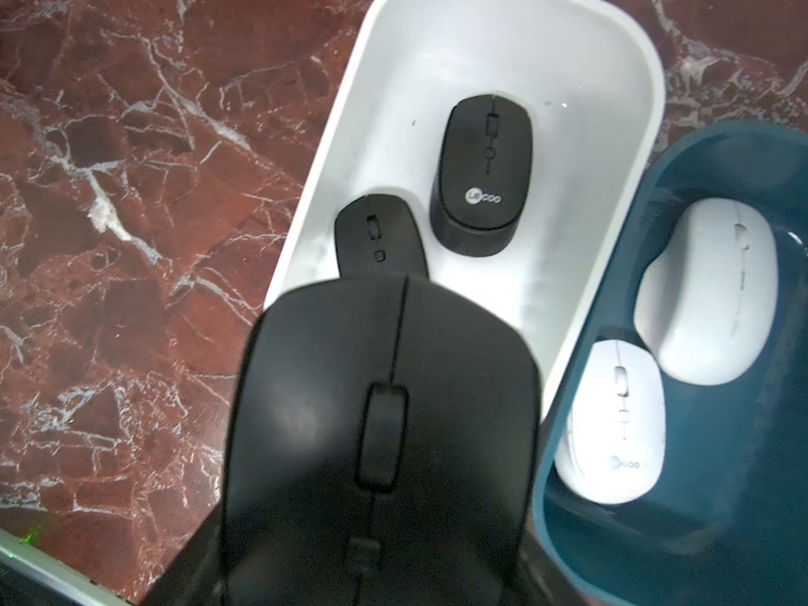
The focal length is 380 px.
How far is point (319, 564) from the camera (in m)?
0.068
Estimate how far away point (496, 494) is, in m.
0.066
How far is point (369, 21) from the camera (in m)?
0.213
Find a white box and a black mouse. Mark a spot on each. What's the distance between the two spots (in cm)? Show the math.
White box: at (500, 32), depth ≈ 23.4 cm
Black mouse: at (381, 424), depth ≈ 6.4 cm
Gap in the image plane ≈ 19.1 cm
Depth gap = 23.4 − 6.4 = 17.0 cm
Total distance = √(gap in the image plane² + depth gap²) = √(19.1² + 17.0²) = 25.6 cm
